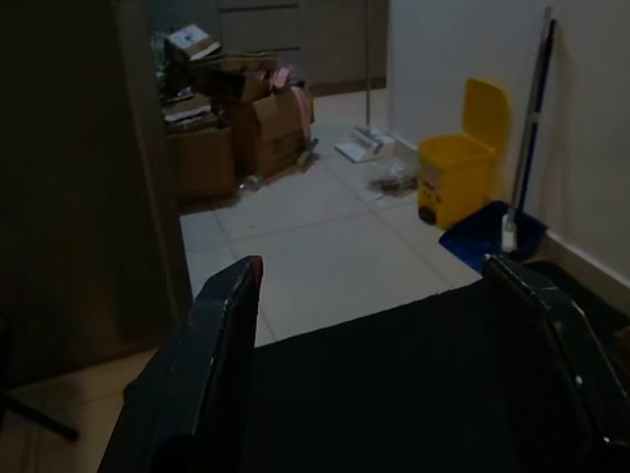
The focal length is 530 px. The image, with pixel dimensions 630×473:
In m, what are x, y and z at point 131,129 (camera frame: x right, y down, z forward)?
(-0.333, -0.196, 0.960)

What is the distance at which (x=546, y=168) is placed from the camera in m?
1.403

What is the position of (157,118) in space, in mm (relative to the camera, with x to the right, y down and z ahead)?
(-300, -225, 1005)

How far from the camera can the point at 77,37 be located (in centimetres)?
88.2

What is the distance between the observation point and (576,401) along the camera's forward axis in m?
0.069

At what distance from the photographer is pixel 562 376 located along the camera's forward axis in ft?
0.236

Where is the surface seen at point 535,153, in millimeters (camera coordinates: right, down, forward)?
(614, -230, 1435)

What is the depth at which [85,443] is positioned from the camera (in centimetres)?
102.8

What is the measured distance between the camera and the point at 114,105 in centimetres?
93.9

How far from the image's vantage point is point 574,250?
1.369 meters

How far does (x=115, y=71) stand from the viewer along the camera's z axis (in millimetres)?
916

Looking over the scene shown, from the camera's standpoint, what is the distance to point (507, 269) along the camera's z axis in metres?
0.097
